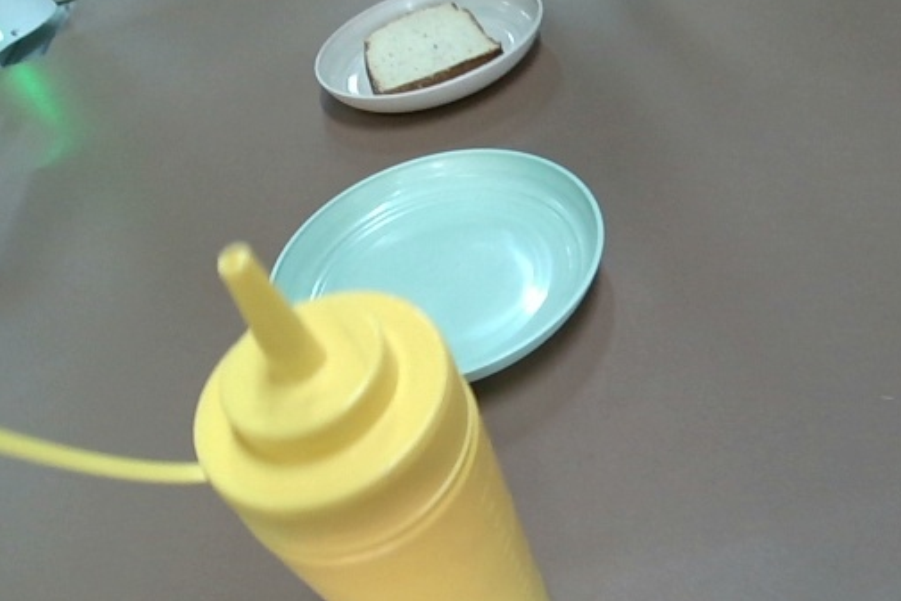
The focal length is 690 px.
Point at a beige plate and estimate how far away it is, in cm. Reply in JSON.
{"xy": [514, 6], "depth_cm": 59.2}
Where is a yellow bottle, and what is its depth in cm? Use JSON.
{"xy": [375, 503], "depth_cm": 14.3}
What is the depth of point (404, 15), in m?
0.634
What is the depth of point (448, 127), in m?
0.527
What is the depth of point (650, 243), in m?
0.396
